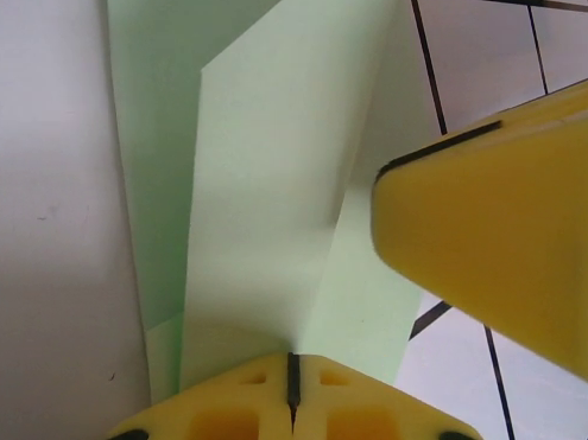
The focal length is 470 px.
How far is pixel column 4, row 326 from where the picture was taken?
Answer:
0.068 m
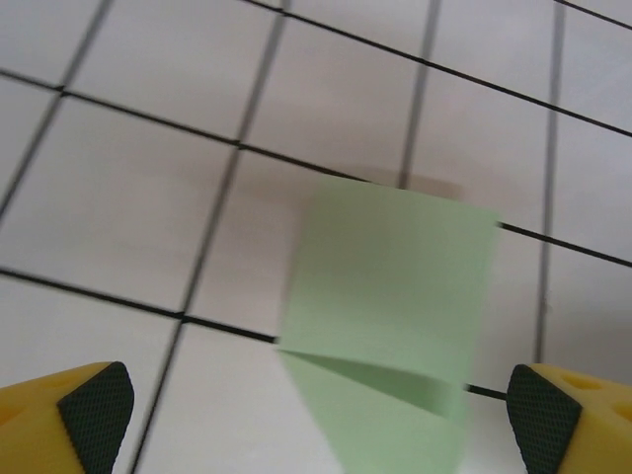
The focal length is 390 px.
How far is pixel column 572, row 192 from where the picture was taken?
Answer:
0.259 m
